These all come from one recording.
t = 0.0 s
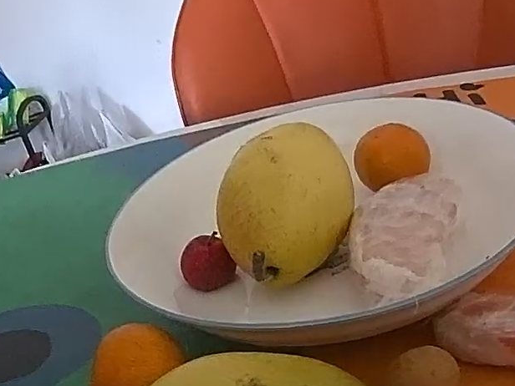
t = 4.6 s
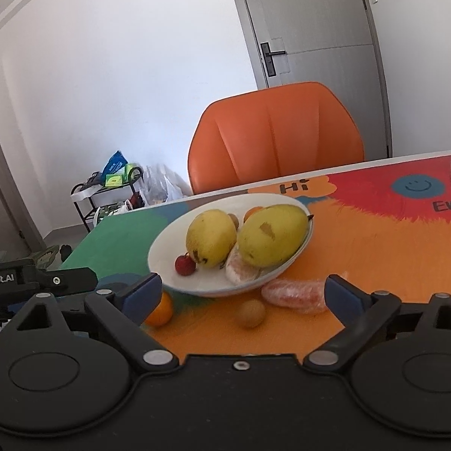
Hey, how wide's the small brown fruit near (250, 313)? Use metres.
Roughly 0.029 metres.
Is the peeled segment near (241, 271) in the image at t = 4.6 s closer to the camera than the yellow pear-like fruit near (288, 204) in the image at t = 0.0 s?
No.
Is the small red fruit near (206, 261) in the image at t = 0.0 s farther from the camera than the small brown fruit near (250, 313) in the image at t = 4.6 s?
Yes.
